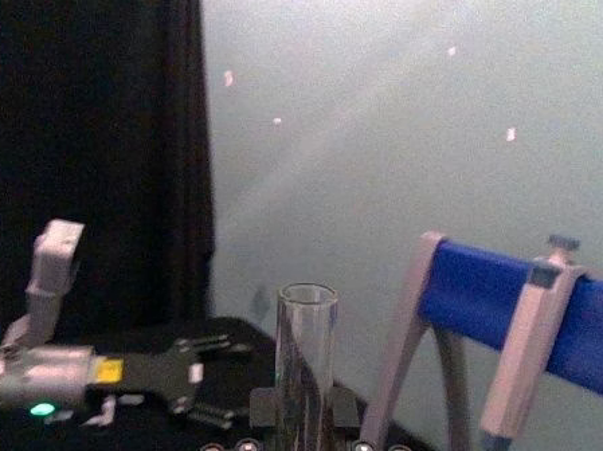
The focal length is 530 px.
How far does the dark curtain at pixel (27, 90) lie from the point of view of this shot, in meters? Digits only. 0.910
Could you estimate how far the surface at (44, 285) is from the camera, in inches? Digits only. 14.7
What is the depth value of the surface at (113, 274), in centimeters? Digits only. 104.6
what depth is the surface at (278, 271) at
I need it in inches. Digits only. 35.2
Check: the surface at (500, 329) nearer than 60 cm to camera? yes
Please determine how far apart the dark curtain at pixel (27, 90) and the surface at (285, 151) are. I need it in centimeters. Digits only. 47.6
